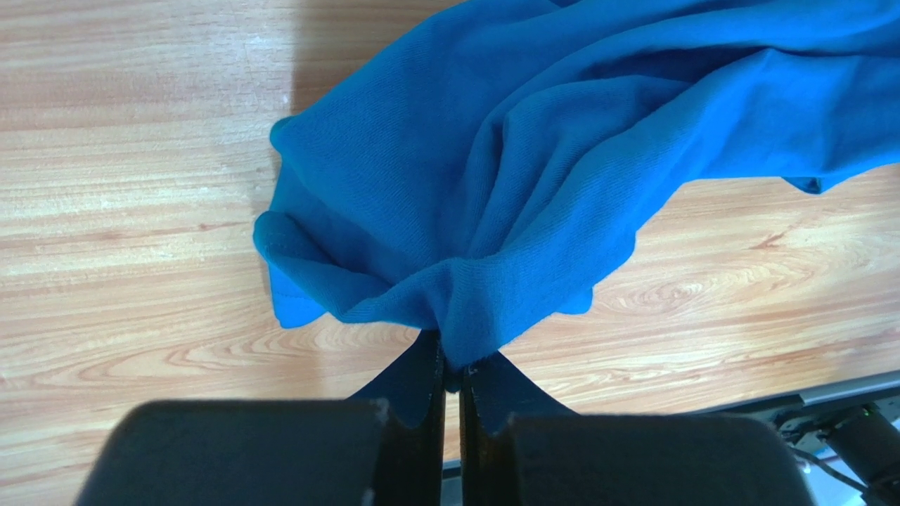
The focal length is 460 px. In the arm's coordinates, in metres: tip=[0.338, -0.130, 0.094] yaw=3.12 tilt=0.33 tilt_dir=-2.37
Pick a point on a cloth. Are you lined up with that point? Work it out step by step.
Cloth: pixel (486, 160)
Going straight down, the gripper lands at: (413, 191)
Offset right in the image ~ 0.018 m
Offset up in the image ~ 0.038 m
Image right, in the arm's axes = (cos(yaw), sin(yaw)) = (cos(3.12), sin(3.12)) = (-1.000, 0.022)
Image up, in the arm's axes = (-sin(yaw), cos(yaw)) = (-0.022, -1.000)
Move = offset right * image right + offset up * image up = 0.018 * (-1.000, 0.022) + 0.038 * (-0.022, -1.000) = (-0.019, -0.038) m
Goal = tip + move = (0.338, -0.130) + (-0.019, -0.038) = (0.319, -0.168) m
Distance to move = sqrt((-0.019)**2 + (-0.038)**2) = 0.042 m
Lined up (within 0.02 m)? 0.042 >= 0.02, so no
